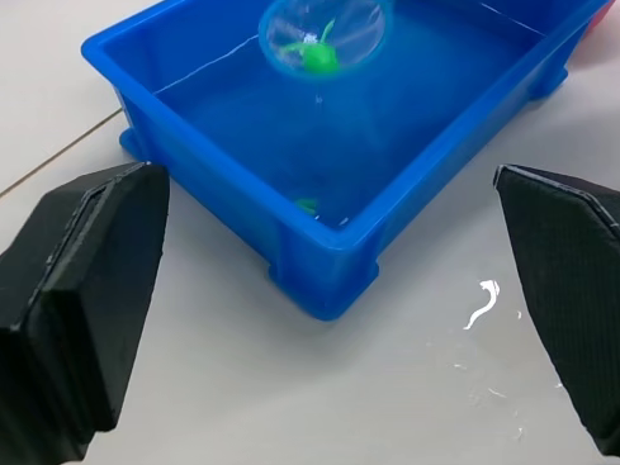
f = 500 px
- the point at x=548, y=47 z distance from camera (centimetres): 25.3
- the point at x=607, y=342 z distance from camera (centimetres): 6.8
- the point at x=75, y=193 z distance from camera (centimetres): 6.8
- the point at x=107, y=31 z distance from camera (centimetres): 25.0
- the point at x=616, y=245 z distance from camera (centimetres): 6.6
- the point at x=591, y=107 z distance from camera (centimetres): 31.5
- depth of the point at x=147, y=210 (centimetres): 8.2
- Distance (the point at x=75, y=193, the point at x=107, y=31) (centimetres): 22.1
